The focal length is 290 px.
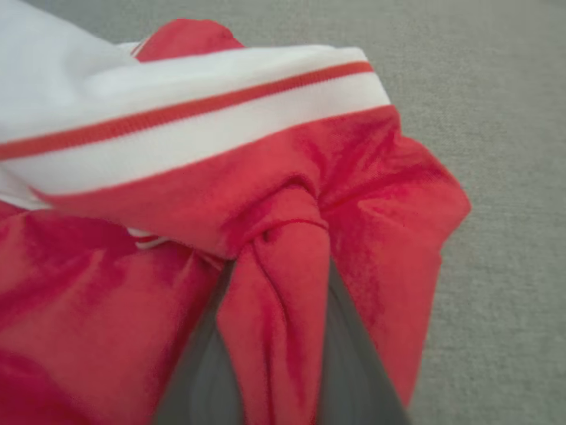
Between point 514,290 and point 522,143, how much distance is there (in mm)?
80

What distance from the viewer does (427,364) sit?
10.2 cm

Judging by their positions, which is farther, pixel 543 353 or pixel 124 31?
pixel 124 31

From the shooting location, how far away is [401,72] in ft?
0.551

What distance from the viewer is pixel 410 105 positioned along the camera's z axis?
15.5 centimetres

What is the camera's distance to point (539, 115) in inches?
6.23

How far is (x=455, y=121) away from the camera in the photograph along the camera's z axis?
0.498 ft

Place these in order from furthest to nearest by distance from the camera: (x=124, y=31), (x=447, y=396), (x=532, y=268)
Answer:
(x=124, y=31) > (x=532, y=268) > (x=447, y=396)

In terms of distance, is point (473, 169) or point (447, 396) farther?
point (473, 169)

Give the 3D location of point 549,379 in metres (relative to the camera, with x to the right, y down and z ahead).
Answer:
(0.095, 0.060, 0.102)

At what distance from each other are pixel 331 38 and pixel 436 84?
71mm

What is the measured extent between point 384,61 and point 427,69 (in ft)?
0.085

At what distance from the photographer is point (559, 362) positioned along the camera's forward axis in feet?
0.343

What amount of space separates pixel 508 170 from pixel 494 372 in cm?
9.1

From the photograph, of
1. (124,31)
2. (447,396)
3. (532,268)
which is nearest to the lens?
(447,396)

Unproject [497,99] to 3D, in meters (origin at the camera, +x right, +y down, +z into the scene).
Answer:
(0.122, -0.064, 0.162)

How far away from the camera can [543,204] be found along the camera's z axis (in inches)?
5.20

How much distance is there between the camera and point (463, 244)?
121 mm

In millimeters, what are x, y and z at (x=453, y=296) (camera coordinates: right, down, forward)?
(65, 32, 112)

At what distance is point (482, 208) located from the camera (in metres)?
0.129

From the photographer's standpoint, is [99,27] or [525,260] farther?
[99,27]

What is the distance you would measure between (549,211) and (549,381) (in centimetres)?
7.2

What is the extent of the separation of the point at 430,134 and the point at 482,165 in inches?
1.10
